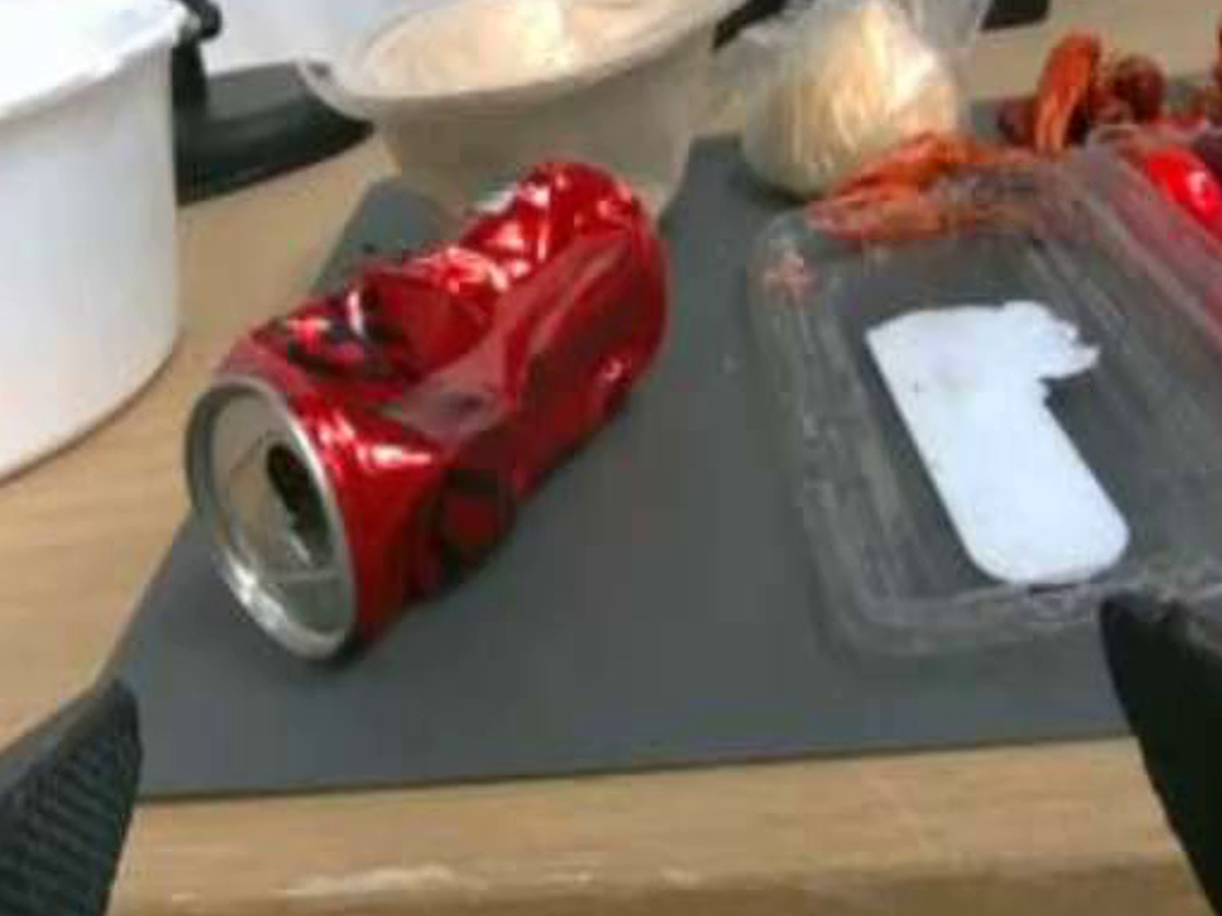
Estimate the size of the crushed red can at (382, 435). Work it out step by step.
Physical size ~ 13.8 cm
Endpoints: (215, 551), (660, 245)
Size in pixels = sqrt((660 - 215)**2 + (551 - 245)**2) = 540 px
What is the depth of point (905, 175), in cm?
42.3
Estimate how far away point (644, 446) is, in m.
0.338
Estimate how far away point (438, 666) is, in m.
0.274
